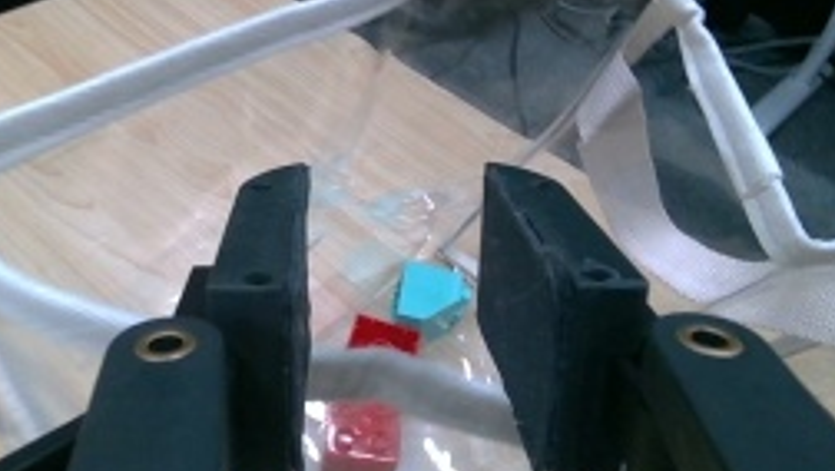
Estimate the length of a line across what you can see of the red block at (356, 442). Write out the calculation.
True size ≈ 3.0 cm
Edges: (326, 442), (399, 442)
Size in pixels = 399 - 326 = 73 px
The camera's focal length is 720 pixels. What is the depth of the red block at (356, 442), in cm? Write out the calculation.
Depth = focal length · true size / size in pixels = 720 · 3.0 / 73 = 29.6 cm
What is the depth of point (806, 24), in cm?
181.8
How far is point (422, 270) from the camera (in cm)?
34.5
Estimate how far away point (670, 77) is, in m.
0.220
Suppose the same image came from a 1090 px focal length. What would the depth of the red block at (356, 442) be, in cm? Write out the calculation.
Depth = focal length · true size / size in pixels = 1090 · 3.0 / 73 = 44.8 cm
